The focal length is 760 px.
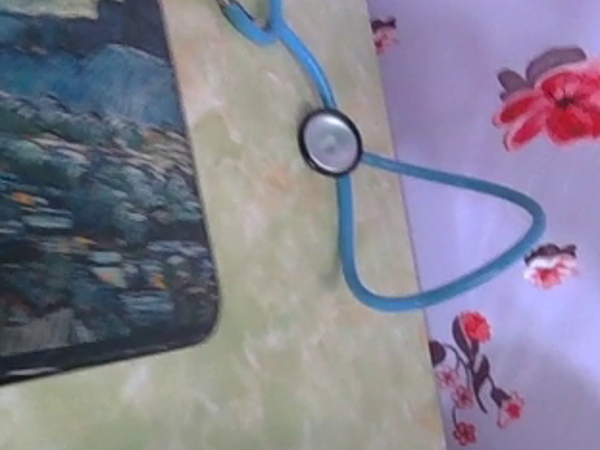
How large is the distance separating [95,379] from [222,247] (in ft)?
0.39

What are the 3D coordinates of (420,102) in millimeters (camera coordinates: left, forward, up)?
(-111, 727, 112)

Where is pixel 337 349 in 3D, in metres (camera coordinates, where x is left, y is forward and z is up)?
(-0.023, 0.460, -0.076)

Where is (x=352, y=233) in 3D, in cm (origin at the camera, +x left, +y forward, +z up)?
(-3.4, 50.7, -0.7)

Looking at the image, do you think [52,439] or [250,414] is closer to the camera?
[52,439]

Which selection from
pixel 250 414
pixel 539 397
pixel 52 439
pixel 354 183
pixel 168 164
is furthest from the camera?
pixel 539 397

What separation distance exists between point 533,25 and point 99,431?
565 mm

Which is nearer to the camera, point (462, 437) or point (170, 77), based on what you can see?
point (170, 77)

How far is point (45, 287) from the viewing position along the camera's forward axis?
0.14 metres

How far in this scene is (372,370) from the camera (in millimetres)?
498

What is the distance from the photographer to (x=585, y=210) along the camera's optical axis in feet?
2.14

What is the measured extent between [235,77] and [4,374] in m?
0.32

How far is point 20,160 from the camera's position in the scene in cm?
14.5

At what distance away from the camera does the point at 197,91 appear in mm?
386

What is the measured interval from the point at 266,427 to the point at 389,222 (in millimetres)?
271

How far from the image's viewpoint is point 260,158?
430 millimetres

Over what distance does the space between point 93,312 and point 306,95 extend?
37.7 centimetres

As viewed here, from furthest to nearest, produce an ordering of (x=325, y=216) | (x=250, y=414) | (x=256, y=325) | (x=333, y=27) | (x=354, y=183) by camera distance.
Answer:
(x=333, y=27) > (x=354, y=183) > (x=325, y=216) > (x=256, y=325) > (x=250, y=414)

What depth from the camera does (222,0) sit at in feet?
1.40

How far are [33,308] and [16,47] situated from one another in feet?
0.18

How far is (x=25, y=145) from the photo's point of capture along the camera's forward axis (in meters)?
0.15

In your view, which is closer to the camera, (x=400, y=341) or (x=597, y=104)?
(x=400, y=341)

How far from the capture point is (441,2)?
0.73m
